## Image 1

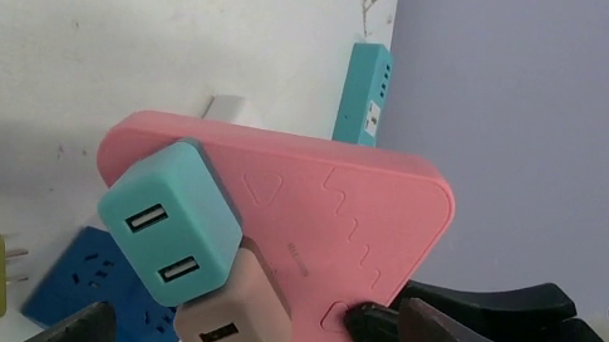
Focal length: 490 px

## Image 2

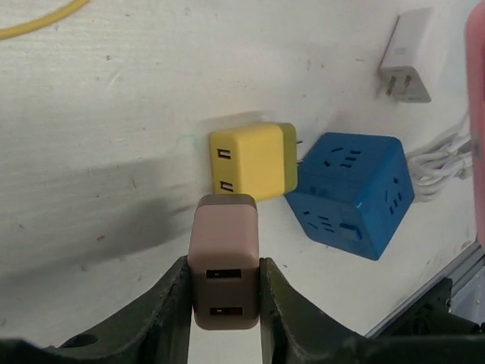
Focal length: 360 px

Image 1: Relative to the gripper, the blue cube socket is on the left.
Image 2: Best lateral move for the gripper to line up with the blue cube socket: right.
